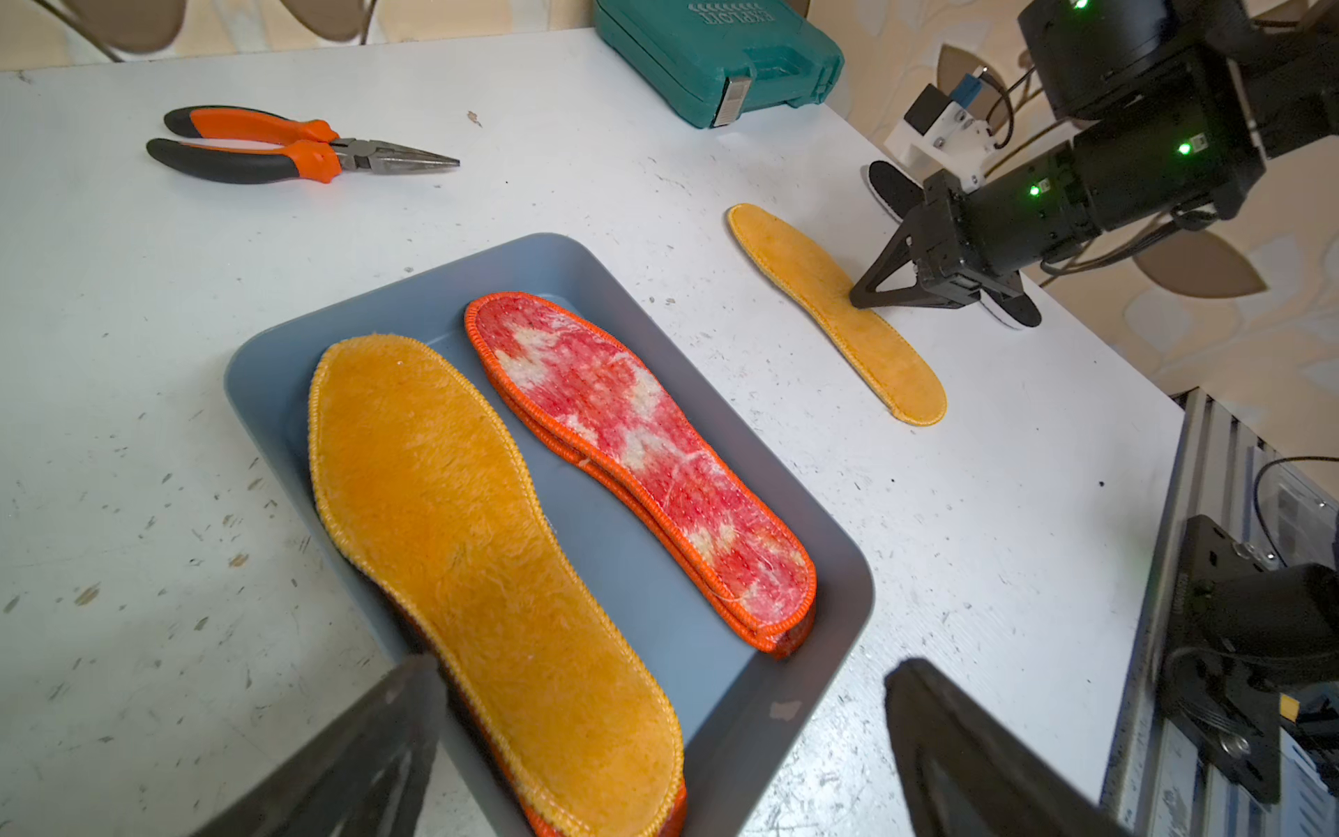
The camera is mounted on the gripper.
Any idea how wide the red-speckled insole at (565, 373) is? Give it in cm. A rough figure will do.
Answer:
6 centimetres.
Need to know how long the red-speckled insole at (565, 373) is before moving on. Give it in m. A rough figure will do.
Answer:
0.24 metres.
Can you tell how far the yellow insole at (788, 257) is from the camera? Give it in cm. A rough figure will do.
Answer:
40 centimetres.
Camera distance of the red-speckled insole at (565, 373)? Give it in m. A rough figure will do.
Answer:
0.26 metres.
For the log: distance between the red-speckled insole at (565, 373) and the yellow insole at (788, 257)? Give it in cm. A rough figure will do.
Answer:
24 centimetres.
